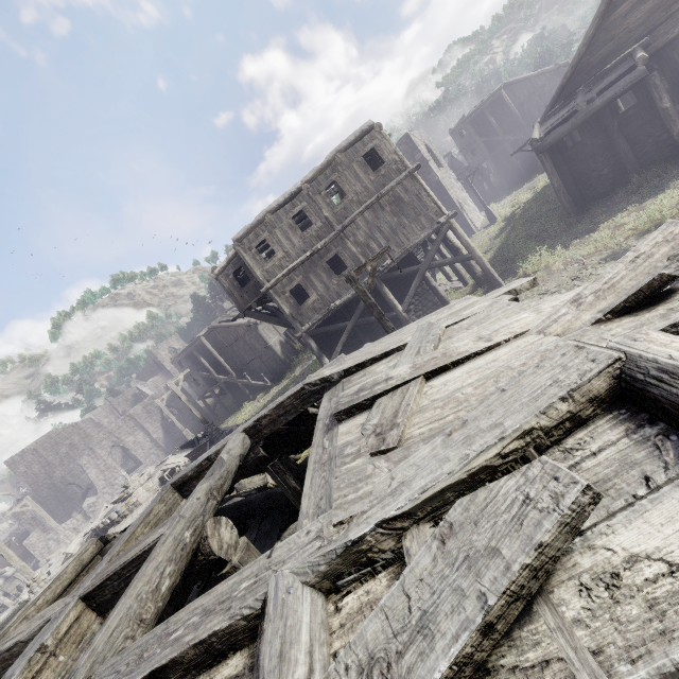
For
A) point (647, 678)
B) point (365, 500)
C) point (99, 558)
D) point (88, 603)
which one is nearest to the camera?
point (647, 678)

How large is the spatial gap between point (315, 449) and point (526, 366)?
204cm

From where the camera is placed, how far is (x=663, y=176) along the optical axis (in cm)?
1524

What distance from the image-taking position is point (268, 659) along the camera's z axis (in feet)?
5.14

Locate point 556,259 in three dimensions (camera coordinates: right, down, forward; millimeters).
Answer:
(9801, -3618, 15336)

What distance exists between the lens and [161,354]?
66438 millimetres

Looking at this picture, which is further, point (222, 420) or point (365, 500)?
point (222, 420)

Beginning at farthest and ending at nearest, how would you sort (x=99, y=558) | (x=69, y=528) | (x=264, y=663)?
(x=69, y=528) → (x=99, y=558) → (x=264, y=663)

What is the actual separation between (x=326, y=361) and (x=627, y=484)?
646 inches

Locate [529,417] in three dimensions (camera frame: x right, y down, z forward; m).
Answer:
(0.94, 0.38, 1.67)

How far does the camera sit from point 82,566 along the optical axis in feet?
22.9

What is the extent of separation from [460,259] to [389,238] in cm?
374

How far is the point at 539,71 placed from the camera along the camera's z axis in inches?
1496

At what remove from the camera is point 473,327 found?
4266 millimetres

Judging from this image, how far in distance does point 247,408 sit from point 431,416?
3279 centimetres

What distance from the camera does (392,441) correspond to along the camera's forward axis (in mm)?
2490

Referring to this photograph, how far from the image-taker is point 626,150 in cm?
1708

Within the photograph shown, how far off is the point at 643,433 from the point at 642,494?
29 centimetres

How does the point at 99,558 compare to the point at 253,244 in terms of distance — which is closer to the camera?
the point at 99,558

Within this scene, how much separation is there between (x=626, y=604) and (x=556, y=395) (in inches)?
32.4

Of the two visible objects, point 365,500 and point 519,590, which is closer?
point 519,590

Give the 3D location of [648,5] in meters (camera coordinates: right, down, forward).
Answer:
(13.27, -14.31, 14.56)

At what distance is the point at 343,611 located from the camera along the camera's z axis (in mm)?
1752
